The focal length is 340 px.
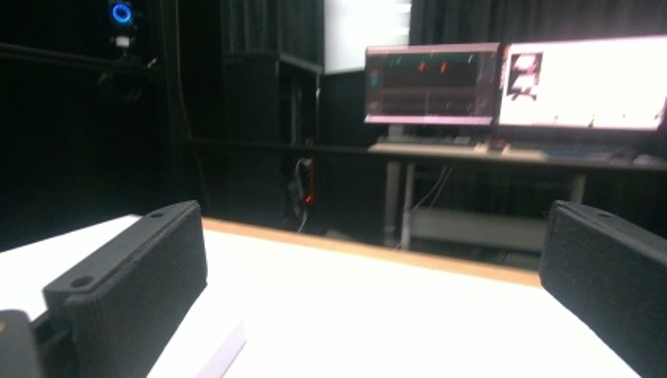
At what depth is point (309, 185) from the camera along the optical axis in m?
2.434

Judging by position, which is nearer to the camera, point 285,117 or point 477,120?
point 477,120

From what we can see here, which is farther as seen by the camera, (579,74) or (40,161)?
(579,74)

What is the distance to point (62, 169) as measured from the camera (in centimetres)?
112.5

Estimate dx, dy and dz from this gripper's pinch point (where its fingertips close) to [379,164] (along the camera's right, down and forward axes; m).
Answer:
(0.301, -0.165, 2.150)

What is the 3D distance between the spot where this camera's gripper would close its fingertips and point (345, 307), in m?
0.309

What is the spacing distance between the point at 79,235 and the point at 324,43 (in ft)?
6.887

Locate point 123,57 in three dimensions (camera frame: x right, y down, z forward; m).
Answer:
(-0.762, -0.477, 1.235)

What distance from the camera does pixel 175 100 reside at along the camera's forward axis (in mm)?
1532

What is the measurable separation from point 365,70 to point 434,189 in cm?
89.0

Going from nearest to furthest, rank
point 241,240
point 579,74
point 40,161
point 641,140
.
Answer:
point 241,240 → point 40,161 → point 579,74 → point 641,140

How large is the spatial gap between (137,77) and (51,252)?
1045 mm

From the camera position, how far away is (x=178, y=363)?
25.6 cm

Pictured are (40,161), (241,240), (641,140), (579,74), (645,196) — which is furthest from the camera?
(645,196)

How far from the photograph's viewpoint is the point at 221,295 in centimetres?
40.9

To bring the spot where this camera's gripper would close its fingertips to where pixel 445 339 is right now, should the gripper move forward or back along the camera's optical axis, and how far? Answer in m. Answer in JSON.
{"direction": "forward", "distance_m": 0.229}

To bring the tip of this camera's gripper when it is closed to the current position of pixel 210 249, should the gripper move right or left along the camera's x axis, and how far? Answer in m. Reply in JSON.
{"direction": "left", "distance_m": 0.204}

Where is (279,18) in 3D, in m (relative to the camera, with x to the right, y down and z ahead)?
(-0.352, -1.116, 2.231)

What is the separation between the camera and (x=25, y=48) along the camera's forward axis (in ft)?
3.105

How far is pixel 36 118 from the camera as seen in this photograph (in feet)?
3.400

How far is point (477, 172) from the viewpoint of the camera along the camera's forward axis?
211.0cm

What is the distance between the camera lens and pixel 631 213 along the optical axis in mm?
1949

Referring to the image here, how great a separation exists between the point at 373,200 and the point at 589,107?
49.81 inches

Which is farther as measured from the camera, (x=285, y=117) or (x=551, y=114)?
(x=285, y=117)

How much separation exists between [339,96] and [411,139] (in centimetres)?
74.4

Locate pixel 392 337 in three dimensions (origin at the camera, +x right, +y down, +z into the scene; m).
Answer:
(0.060, 0.150, 0.342)

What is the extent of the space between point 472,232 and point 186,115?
1612 mm
